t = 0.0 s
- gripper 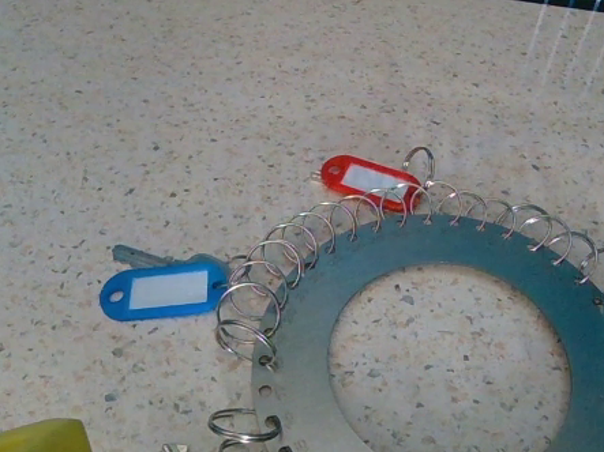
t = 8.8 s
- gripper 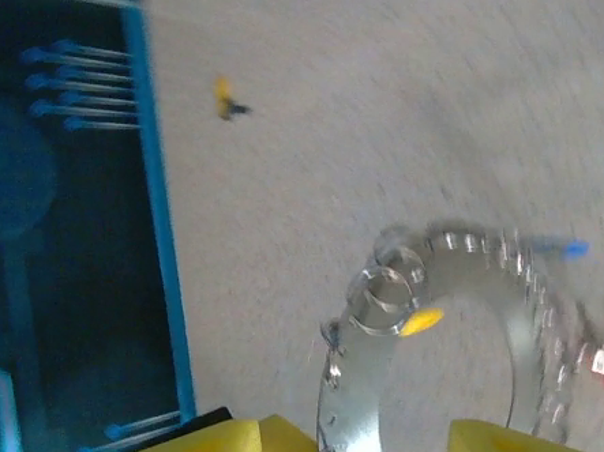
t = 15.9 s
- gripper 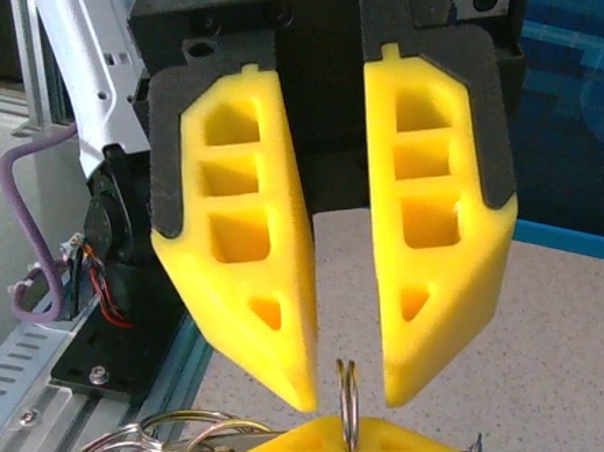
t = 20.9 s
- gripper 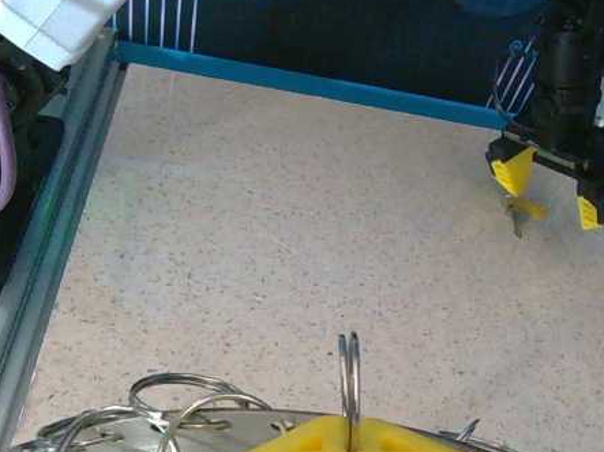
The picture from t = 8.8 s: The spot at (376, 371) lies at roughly 18.5 cm from the camera.
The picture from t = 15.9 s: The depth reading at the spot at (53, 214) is 57.0 cm.
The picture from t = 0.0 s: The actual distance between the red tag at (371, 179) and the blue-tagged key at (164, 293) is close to 10.6 cm.
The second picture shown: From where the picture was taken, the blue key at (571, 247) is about 31.6 cm away.
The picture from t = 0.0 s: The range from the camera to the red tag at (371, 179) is 25.1 cm.
